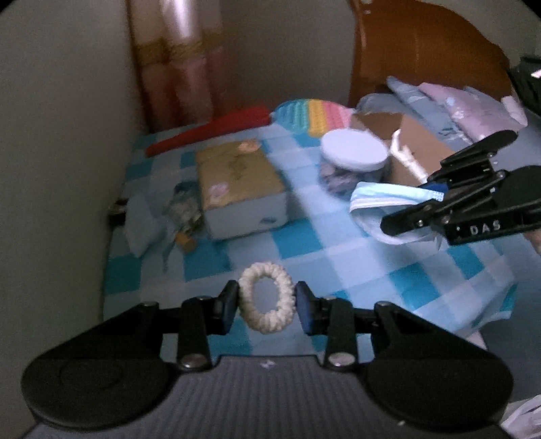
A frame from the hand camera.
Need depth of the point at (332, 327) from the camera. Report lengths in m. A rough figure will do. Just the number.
0.08

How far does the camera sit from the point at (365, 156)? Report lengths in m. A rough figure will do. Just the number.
0.30

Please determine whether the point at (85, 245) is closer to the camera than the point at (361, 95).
yes

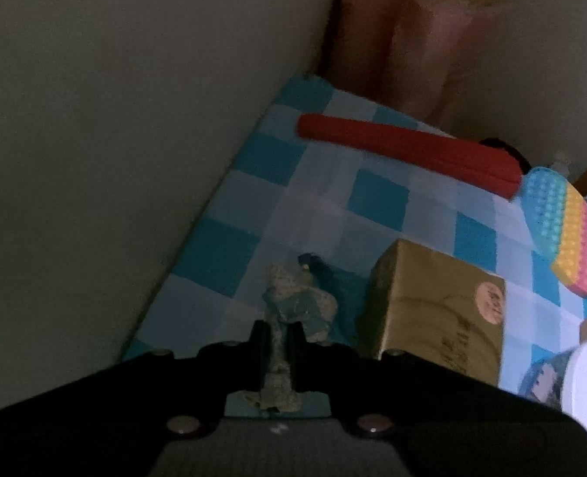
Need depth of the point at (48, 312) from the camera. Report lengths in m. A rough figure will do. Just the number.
0.11

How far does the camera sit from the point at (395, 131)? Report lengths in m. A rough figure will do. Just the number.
0.32

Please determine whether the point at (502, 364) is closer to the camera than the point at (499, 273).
yes

